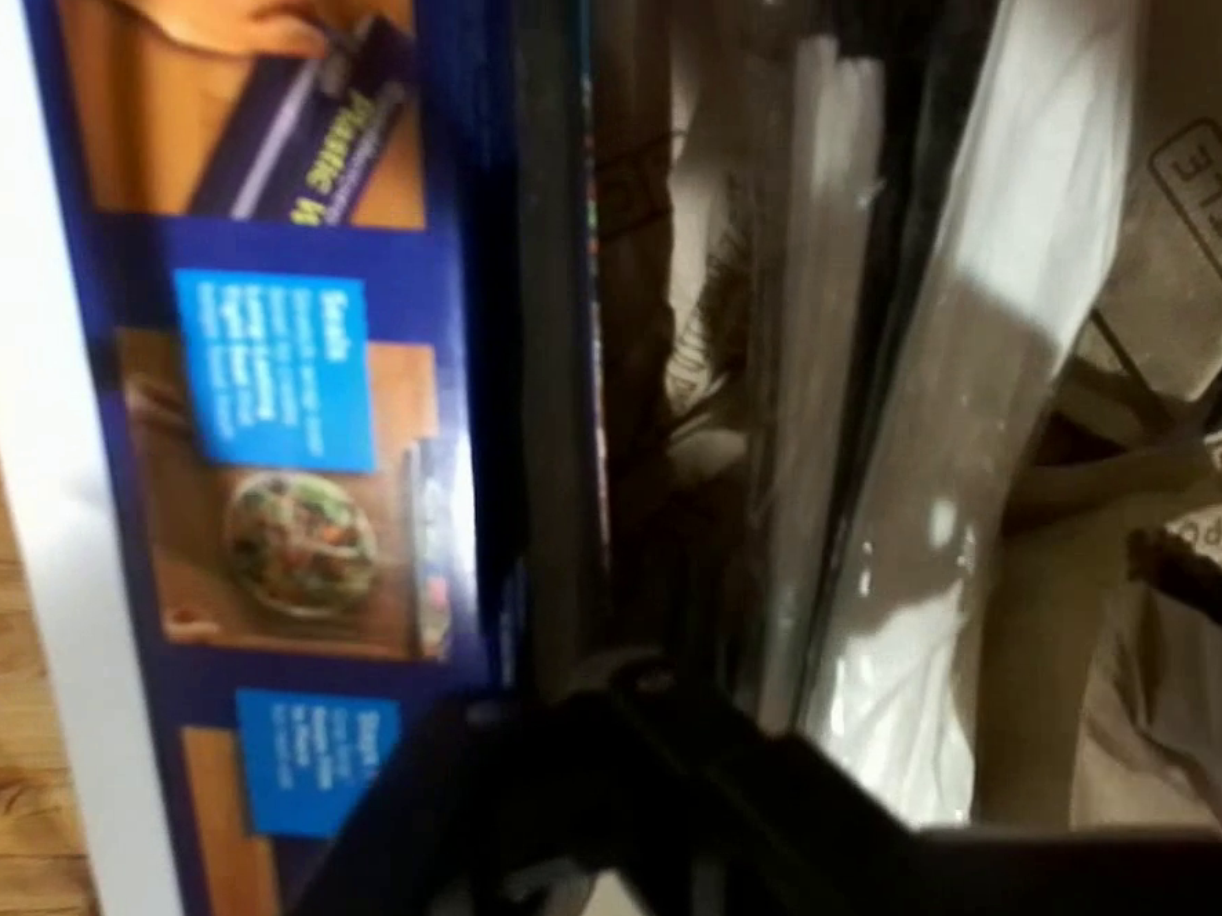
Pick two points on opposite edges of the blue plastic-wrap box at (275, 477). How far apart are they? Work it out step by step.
Physical size ≈ 5.8 cm
Edge pixels: (109, 482), (501, 471)
Apparent size = sqrt((501 - 109)^2 + (482 - 471)^2) = 392 px
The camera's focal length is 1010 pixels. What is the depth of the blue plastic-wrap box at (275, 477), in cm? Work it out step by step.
Depth = focal length * physical size / apparent size = 1010 * 5.8 / 392 = 14.9 cm
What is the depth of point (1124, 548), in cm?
16.3
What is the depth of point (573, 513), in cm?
16.6
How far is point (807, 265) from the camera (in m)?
0.145
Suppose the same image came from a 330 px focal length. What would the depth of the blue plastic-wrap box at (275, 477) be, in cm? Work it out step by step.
Depth = focal length * physical size / apparent size = 330 * 5.8 / 392 = 4.9 cm
